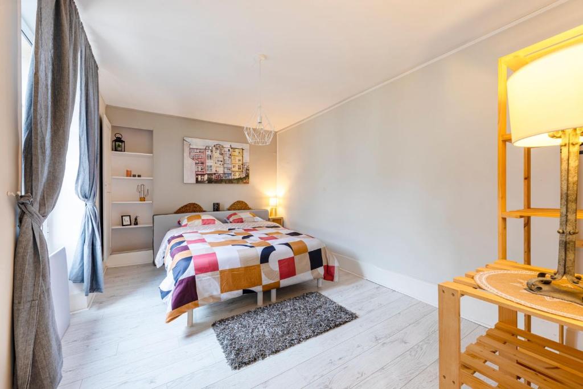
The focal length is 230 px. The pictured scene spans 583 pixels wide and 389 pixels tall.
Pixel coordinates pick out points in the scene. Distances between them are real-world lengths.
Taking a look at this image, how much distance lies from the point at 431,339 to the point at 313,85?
9.20ft

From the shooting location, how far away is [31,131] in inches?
45.9

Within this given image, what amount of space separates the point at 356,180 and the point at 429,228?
3.58 ft

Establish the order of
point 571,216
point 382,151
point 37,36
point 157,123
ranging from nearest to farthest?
1. point 571,216
2. point 37,36
3. point 382,151
4. point 157,123

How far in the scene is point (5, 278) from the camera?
3.29ft

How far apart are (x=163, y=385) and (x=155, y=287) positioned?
163 centimetres

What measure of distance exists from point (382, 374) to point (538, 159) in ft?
6.18

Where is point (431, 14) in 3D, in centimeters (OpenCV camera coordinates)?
(104, -134, 170)

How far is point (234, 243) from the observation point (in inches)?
101

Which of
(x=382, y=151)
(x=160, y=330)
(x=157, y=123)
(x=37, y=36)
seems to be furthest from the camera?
(x=157, y=123)

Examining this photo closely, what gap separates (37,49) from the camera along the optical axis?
1144 mm

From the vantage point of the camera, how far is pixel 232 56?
87.8 inches

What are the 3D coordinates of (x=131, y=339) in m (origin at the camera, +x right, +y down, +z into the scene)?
(-1.26, 1.14, 1.81)

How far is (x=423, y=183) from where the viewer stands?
2383 millimetres

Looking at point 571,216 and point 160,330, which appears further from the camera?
point 160,330

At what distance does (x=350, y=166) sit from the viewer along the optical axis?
10.5 ft

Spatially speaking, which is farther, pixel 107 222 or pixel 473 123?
pixel 107 222

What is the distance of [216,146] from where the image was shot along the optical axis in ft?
14.1

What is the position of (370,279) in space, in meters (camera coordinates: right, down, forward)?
(1.01, 1.09, 2.94)

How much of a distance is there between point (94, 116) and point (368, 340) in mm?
3256

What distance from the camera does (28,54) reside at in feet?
5.26

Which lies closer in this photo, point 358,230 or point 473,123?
point 473,123

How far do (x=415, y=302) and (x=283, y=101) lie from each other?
298 centimetres
